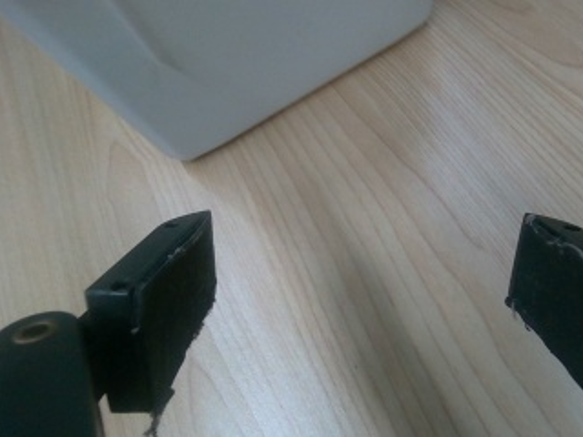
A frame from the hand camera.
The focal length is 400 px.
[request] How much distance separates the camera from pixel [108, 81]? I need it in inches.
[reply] 6 inches
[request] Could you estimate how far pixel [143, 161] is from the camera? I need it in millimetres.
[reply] 216 millimetres
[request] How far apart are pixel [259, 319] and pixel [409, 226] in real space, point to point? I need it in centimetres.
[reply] 8 centimetres
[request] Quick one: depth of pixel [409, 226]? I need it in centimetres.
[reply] 17 centimetres
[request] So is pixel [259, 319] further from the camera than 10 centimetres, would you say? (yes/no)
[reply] yes
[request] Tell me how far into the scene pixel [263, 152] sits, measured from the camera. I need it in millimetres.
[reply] 200 millimetres
